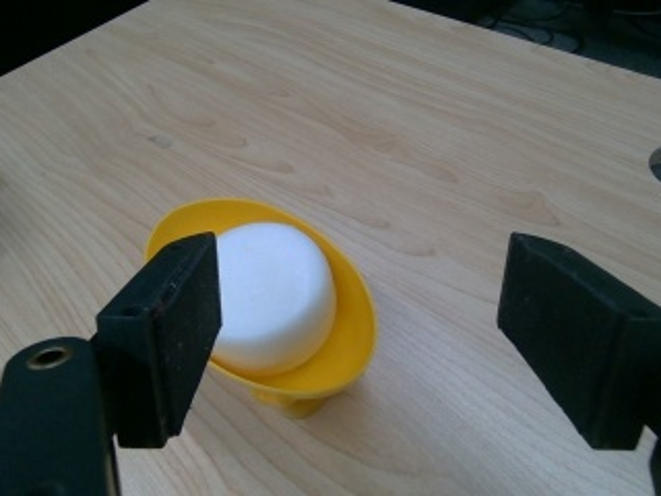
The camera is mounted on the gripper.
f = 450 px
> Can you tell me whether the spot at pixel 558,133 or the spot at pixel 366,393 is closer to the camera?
the spot at pixel 366,393
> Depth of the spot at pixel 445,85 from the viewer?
0.361 m
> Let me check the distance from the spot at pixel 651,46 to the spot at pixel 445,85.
1.487 m
